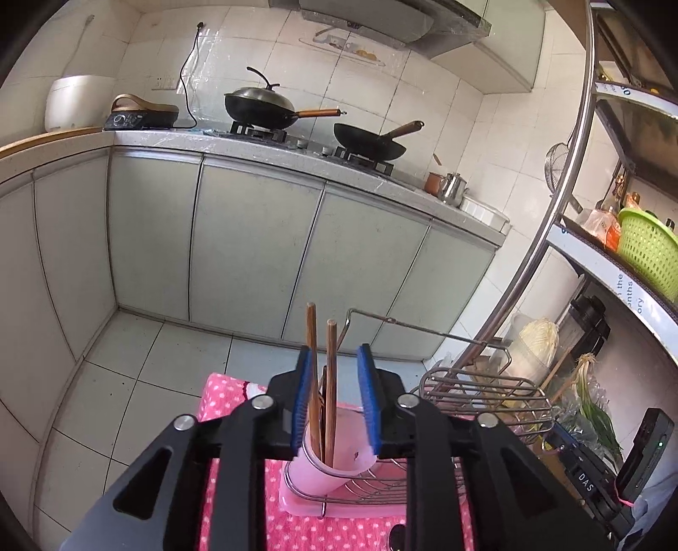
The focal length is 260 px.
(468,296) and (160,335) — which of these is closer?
(160,335)

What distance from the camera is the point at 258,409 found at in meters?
0.073

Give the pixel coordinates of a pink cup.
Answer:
[339, 462]

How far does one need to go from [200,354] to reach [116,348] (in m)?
0.376

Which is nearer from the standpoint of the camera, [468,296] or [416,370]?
[468,296]

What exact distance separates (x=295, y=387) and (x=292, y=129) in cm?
132.8

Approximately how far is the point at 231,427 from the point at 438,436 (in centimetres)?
6.0

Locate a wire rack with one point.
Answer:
(483, 394)

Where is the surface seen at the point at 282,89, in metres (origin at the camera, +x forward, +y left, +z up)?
(0.990, 0.265, 0.969)

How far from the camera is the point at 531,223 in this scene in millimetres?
811

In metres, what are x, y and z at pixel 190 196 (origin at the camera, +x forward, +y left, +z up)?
(0.705, 0.467, 0.290)

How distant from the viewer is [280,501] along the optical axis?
0.221 m

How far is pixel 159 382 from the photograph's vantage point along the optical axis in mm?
735

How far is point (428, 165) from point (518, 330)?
1131mm

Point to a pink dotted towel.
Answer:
(229, 403)

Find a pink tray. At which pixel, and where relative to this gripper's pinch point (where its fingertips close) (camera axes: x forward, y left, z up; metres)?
(297, 500), offset (0.091, 0.045, -0.208)

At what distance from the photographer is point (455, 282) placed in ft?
3.405

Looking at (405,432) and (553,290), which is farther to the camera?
(553,290)

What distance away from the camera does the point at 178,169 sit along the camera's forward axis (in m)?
0.649

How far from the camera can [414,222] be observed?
2.857 ft

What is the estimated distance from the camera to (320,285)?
956 mm
